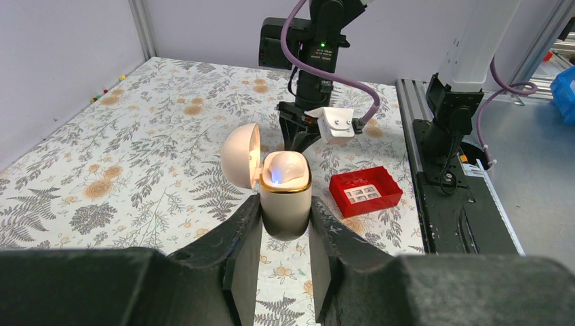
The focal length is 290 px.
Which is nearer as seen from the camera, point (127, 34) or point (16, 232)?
point (16, 232)

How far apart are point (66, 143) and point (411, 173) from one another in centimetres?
66.3

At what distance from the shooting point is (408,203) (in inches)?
19.05

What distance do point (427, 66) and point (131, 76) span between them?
79.3cm

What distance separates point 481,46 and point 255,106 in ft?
1.459

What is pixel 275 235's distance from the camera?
126 millimetres

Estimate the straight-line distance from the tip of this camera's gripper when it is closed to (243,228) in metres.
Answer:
0.052

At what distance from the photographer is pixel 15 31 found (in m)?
0.507

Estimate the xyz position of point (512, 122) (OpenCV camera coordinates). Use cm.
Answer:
(52.2, -10.1, 67.3)

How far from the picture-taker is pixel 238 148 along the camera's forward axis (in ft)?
0.377

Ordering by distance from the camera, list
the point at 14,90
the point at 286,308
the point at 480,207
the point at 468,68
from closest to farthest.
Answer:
the point at 286,308 → the point at 468,68 → the point at 480,207 → the point at 14,90

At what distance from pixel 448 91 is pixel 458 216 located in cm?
20.1

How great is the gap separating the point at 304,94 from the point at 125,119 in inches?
16.26

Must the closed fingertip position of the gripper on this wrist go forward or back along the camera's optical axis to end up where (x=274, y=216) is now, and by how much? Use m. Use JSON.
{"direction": "back", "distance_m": 0.029}

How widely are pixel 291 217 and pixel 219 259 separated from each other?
52 mm

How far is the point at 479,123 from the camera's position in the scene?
64.2cm

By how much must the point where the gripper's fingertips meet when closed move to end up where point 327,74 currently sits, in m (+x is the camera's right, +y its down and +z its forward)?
(0.057, -0.150, 0.269)

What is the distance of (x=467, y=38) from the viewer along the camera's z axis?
1.381ft

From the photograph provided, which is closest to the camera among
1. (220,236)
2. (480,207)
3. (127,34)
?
(220,236)

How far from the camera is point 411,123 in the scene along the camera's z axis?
0.652 m

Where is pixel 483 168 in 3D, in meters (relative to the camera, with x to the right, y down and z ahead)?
(0.372, 0.005, 0.553)

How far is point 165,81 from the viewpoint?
29.58 inches

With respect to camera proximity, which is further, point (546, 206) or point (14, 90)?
point (14, 90)

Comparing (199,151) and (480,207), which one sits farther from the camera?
(199,151)

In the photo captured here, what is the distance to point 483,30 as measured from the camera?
0.403 metres

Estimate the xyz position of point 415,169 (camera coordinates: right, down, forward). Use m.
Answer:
(0.238, 0.006, 0.547)

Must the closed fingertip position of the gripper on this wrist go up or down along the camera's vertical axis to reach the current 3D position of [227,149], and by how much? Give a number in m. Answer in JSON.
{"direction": "up", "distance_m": 0.025}
